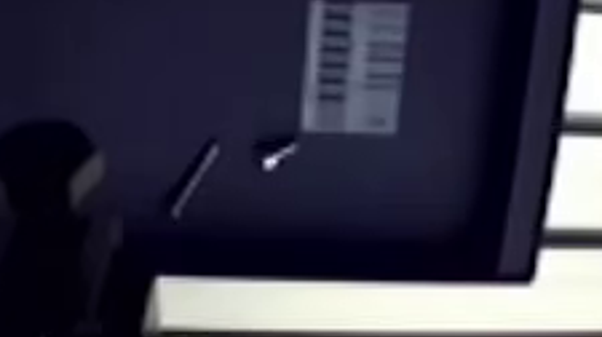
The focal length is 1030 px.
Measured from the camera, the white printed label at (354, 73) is 376 mm away.
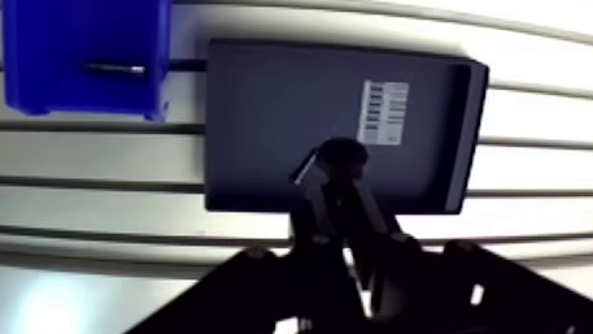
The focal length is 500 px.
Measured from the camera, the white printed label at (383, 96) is 370 mm away.
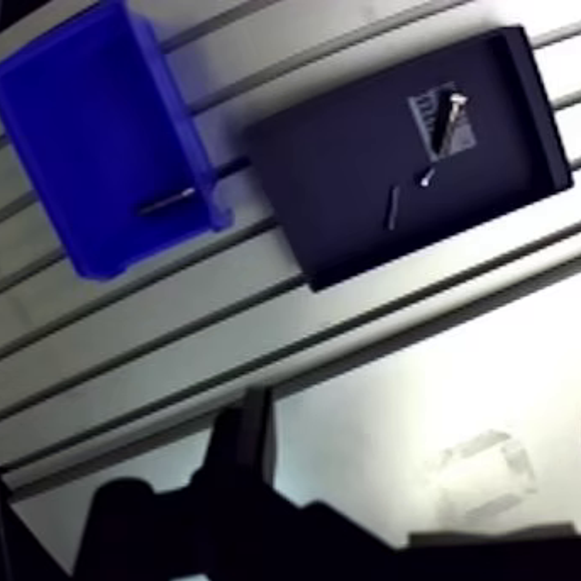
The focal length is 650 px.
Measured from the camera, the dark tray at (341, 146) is 449 mm away.
